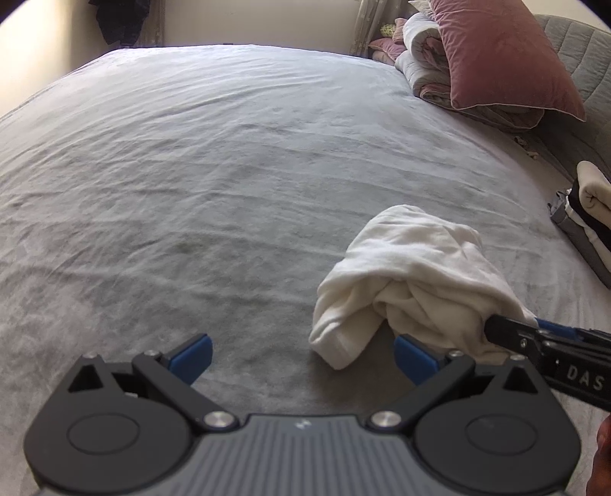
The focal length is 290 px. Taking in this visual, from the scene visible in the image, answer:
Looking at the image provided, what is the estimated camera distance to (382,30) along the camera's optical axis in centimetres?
144.9

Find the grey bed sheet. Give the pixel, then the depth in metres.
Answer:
[228,160], 0.310 metres

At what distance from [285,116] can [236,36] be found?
2097mm

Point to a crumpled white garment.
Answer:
(412, 260)

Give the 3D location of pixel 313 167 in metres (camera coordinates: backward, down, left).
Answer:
(-0.327, -0.121, -0.013)

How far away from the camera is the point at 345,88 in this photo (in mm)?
609

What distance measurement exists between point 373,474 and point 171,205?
27.0 cm

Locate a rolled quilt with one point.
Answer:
(424, 57)

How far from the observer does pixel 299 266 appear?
0.224m

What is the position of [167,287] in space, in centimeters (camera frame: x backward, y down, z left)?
(-19.4, 1.4, 10.0)

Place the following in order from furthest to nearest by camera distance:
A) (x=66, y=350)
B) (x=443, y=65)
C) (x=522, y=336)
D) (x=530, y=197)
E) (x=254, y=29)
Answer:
(x=254, y=29)
(x=443, y=65)
(x=530, y=197)
(x=66, y=350)
(x=522, y=336)

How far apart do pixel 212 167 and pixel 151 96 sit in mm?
365

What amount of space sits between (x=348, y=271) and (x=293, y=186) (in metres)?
0.146

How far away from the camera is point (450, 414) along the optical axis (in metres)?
0.056

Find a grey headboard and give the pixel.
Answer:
[580,50]

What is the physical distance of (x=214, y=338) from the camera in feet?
0.580

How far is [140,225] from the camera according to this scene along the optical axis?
22.9 centimetres

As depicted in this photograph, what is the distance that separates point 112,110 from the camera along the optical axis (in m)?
0.410

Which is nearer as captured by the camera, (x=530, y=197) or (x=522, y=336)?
(x=522, y=336)

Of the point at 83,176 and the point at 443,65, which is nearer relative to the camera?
the point at 83,176

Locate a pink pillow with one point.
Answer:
(500, 57)

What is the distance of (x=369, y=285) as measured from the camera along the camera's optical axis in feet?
0.590
